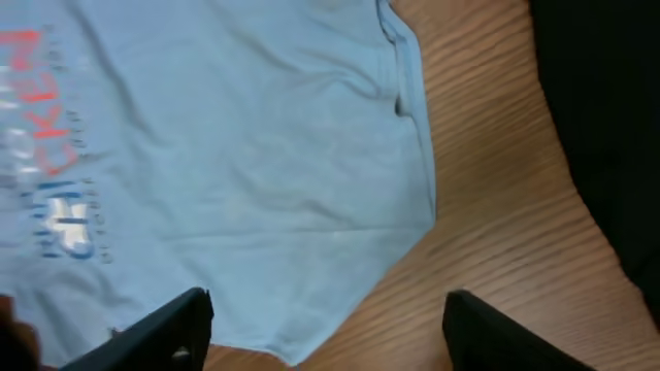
[request] From where this photo was taken, how far away is the surface at x=408, y=261? (Unit: cm) Round it. Number only.
[reply] 33
[request] depth check: the surface at x=543, y=215 beyond the surface at x=396, y=306? Yes or no?
[reply] no
[request] Determine whether the surface at x=226, y=288 is positioned at a distance of less than 20 cm from the camera. Yes or no?
[reply] no
[request] How far does the surface at x=356, y=355 sit from the surface at x=202, y=228? (Unit: cm) Round it. Number only.
[reply] 22
